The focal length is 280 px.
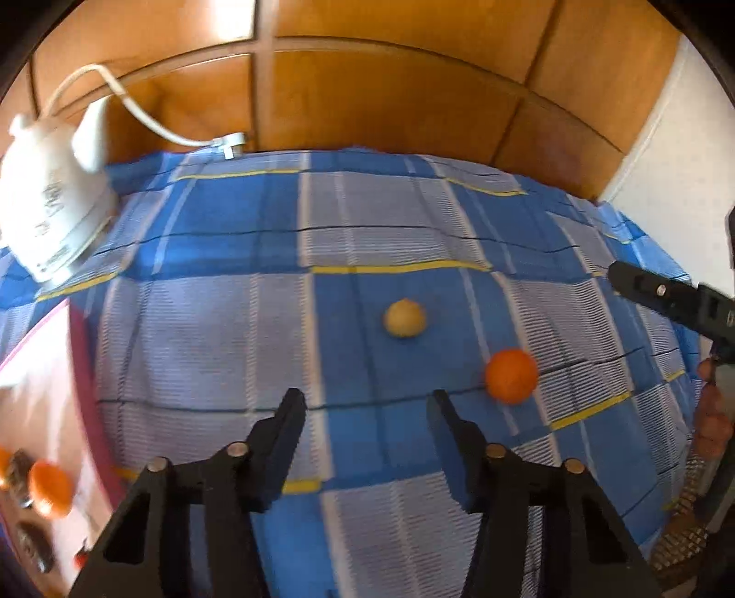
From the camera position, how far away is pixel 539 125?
1.074ft

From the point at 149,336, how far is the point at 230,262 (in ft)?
0.28

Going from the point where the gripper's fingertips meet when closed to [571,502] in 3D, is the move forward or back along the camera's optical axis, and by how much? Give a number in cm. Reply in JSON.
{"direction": "back", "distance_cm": 8.2}

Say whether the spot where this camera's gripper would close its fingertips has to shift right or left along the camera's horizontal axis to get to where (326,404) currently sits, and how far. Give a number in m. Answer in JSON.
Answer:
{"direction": "left", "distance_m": 0.023}

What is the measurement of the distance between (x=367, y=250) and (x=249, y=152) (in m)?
0.25

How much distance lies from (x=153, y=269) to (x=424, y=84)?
0.39 metres

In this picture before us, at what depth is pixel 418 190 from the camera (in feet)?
0.98

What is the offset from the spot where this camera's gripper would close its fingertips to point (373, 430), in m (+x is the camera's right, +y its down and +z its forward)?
(0.006, 0.032, 0.032)

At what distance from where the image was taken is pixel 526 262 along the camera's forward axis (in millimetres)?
274

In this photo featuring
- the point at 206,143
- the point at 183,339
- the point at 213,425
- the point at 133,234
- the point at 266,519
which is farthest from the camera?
the point at 206,143

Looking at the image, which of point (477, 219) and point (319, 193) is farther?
point (477, 219)

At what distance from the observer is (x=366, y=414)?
6.57 inches

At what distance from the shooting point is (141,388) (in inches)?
5.50

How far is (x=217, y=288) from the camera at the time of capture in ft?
0.63

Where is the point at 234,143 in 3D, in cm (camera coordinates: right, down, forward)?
(-16.6, -22.5, 27.8)

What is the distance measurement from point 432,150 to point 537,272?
0.818 ft

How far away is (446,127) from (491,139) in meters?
0.09

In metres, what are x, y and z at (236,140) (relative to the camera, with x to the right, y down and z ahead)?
(-0.163, -0.229, 0.277)

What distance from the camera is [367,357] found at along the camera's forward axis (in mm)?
188

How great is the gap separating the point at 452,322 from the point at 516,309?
0.07m

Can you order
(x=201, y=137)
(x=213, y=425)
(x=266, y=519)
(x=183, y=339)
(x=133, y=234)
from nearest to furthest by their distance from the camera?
(x=266, y=519), (x=213, y=425), (x=183, y=339), (x=133, y=234), (x=201, y=137)

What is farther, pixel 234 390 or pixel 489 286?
pixel 489 286

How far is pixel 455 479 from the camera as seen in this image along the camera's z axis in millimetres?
74

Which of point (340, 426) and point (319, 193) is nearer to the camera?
point (340, 426)

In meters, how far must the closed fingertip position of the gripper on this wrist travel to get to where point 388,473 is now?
0.06

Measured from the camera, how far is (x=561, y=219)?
358 mm

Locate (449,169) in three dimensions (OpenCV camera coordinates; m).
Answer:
(0.118, -0.210, 0.340)
